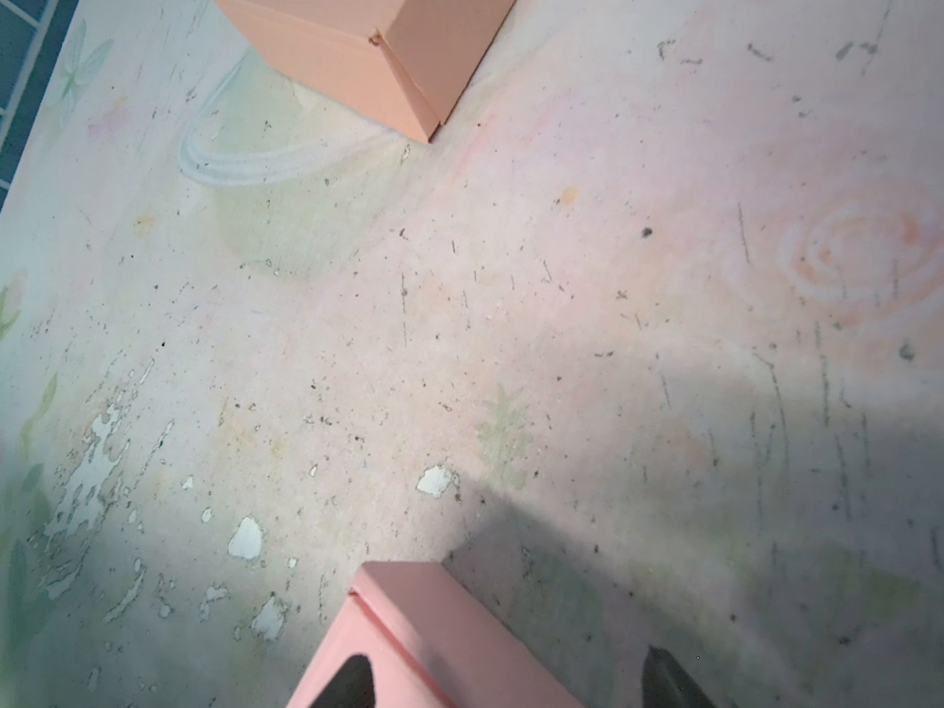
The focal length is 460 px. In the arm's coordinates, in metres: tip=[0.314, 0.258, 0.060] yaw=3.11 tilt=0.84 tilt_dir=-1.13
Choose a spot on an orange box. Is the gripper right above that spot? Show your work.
Orange box: at (375, 56)
Where the gripper would land: (568, 637)
Gap right in the image ≈ -0.049 m
Gap up in the image ≈ 0.186 m
Image right, in the arm's axes = (cos(yaw), sin(yaw)) = (cos(3.11), sin(3.11)) = (-1.000, 0.032)
Image up, in the arm's axes = (-sin(yaw), cos(yaw)) = (-0.032, -1.000)
Move = gap right * image right + gap up * image up = -0.049 * (-1.000, 0.032) + 0.186 * (-0.032, -1.000) = (0.043, -0.188) m
Target = tip + move = (0.314, 0.258) + (0.043, -0.188) = (0.357, 0.070) m
Distance to move = sqrt(0.043^2 + (-0.188)^2) = 0.193 m
Lined up (within 0.02 m)? 0.193 >= 0.02, so no
